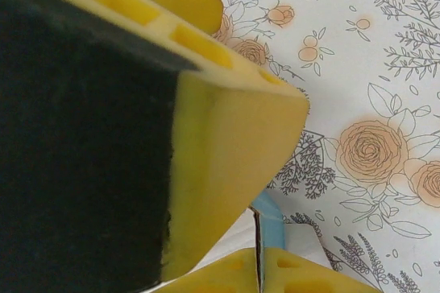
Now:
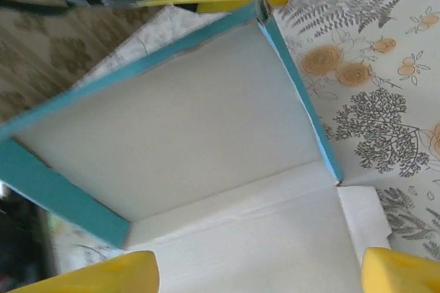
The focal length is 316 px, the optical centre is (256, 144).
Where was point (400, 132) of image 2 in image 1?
[305, 141]
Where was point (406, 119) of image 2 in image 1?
[310, 123]
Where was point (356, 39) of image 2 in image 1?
[247, 3]
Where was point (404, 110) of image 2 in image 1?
[307, 111]
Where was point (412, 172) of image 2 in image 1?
[318, 193]
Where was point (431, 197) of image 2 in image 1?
[338, 223]
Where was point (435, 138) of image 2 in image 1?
[341, 149]
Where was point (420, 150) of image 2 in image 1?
[325, 165]
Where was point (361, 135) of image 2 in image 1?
hidden
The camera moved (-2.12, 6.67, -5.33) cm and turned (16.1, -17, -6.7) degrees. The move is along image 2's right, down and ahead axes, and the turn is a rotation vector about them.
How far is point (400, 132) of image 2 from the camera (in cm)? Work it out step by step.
Same point in image 1: (305, 141)
Lens distortion: small
With the camera's turn undone = (305, 141) rotated by (-16.1, 17, 6.7) degrees = (408, 250)
Shift in y = 250 - 132 = 118 px
Pixels from centre = 250 - 144 = 106 px
Depth = (focal length * move down - pixels from centre * move ahead) / shift = (316 * 6.67 - 106 * (-5.33)) / 118 = (2107.72 - (-564.98)) / 118 = 2672.7 / 118 = 22.6 cm
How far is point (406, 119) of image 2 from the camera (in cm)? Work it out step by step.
Same point in image 1: (310, 123)
Lens distortion: small
With the camera's turn undone = (310, 123) rotated by (-16.1, 17, 6.7) degrees = (415, 229)
Shift in y = 229 - 119 = 110 px
Pixels from centre = 229 - 144 = 85 px
Depth = (focal length * move down - pixels from centre * move ahead) / shift = (316 * 6.67 - 85 * (-5.33)) / 110 = (2107.72 - (-453.05)) / 110 = 2560.77 / 110 = 23.3 cm
